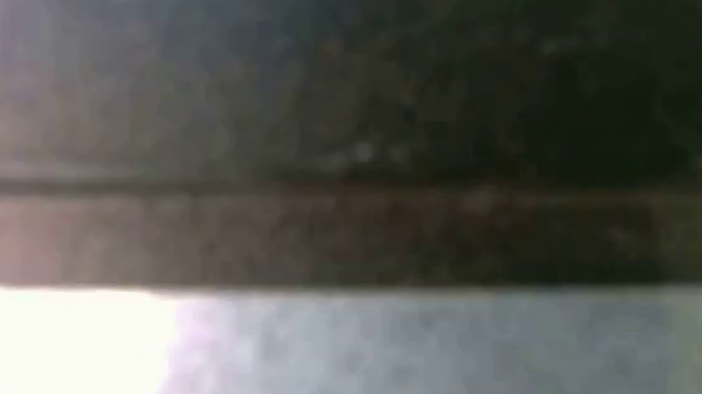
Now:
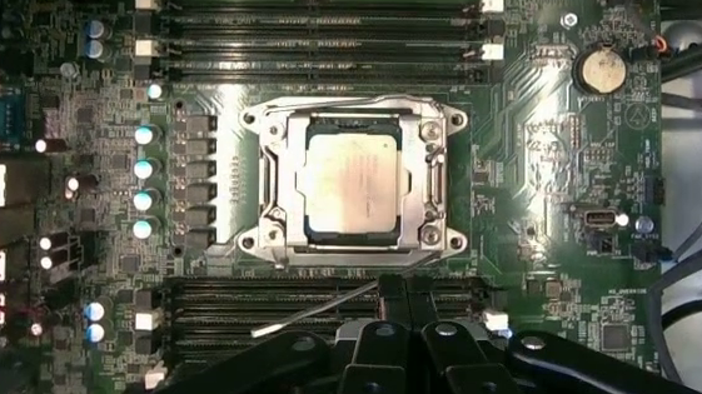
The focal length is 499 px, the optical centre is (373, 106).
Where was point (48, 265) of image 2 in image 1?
out of view
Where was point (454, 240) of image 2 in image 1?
out of view
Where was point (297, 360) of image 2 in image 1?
on the gripper
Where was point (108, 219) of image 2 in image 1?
out of view
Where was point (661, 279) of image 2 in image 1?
out of view
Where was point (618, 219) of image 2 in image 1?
out of view
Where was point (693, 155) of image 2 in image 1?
out of view
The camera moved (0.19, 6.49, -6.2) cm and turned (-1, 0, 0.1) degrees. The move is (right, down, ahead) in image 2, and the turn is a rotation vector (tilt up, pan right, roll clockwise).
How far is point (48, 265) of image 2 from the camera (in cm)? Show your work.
In image 1: out of view, so can't triangulate
Depth ~ 21.0 cm
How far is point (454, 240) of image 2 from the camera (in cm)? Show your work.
In image 1: out of view, so can't triangulate
Depth ~ 22.6 cm
